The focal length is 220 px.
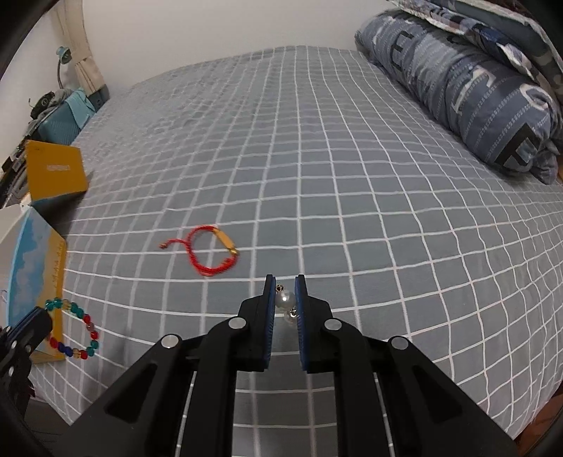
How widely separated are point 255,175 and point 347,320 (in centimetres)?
23.3

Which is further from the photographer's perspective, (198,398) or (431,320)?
(431,320)

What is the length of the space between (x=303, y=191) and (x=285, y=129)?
0.192 m

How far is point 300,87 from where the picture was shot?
559 millimetres

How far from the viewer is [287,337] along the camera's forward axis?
178 millimetres

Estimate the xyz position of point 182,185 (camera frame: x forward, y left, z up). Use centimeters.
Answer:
(31.6, 17.0, 7.0)

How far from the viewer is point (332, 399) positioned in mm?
141

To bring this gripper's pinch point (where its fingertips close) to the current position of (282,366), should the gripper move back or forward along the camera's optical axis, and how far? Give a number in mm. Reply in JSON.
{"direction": "forward", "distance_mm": 33}

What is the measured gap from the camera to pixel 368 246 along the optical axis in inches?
8.90

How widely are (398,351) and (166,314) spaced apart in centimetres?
21.8

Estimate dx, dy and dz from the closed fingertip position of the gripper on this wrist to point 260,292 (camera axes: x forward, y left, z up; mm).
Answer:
(75, 27, -26)

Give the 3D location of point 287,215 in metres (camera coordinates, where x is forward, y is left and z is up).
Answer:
(0.260, 0.000, 0.016)

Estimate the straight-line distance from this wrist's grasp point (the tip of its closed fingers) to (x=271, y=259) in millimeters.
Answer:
98

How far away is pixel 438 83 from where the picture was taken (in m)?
0.342

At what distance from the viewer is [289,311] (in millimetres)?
127

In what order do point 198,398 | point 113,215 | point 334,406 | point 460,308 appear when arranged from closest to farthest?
point 198,398 → point 334,406 → point 460,308 → point 113,215

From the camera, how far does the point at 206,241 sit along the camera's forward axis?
0.242m

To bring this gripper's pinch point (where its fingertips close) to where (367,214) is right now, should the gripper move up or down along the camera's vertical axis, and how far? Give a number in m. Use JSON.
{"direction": "up", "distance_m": 0.054}

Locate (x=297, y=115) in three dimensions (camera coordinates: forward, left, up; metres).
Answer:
(0.444, -0.021, 0.256)

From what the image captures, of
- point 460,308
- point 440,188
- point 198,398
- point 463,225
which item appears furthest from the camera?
point 440,188

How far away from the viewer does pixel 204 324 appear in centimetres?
18.6

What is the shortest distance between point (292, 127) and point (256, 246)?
290mm

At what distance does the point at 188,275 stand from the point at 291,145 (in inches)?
10.64

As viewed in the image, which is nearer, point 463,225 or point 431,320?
point 431,320

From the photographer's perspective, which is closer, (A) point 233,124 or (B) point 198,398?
(B) point 198,398

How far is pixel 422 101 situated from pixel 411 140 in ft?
0.917

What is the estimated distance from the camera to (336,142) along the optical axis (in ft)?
1.179
